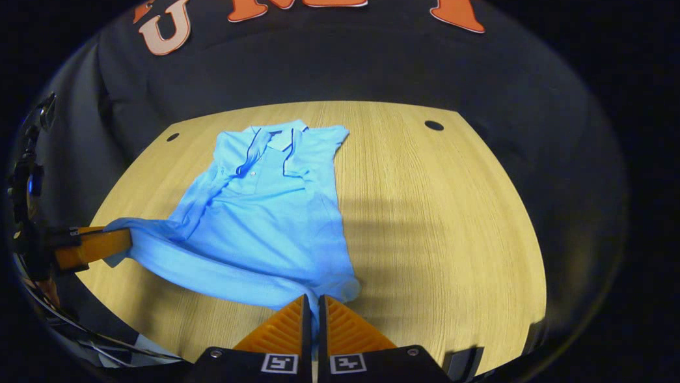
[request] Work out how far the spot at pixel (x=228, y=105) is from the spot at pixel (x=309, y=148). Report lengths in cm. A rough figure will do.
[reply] 45 centimeters.
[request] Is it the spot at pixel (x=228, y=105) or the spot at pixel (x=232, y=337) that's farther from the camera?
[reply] The spot at pixel (x=228, y=105).
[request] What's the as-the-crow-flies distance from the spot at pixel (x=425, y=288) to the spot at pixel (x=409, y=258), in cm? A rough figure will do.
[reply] 5 centimeters.
